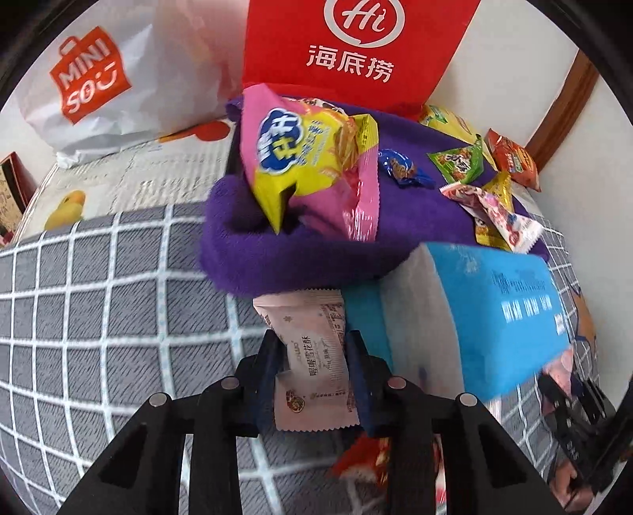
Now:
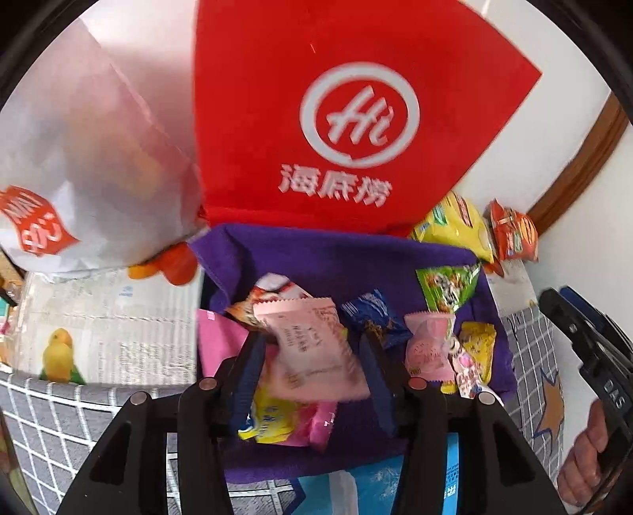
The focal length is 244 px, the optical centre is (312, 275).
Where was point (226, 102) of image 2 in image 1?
out of view
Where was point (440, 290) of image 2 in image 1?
[451, 163]
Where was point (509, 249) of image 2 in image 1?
[510, 167]
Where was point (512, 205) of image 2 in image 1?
[508, 137]
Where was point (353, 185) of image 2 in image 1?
[363, 62]
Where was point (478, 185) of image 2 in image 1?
[472, 112]
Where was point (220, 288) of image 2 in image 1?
hidden
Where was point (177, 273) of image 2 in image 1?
[210, 134]
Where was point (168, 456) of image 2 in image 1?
[167, 275]
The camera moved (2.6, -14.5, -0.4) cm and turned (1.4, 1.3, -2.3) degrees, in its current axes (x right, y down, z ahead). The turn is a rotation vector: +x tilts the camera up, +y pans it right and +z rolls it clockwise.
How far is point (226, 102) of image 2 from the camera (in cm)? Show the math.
Match in image 1: out of view, so can't triangulate
Depth by eye ≈ 11.6 cm
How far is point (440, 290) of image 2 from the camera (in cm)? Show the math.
Match in image 1: (451, 163)
Lens distortion: too large to triangulate
Depth by eye ≈ 25.8 cm
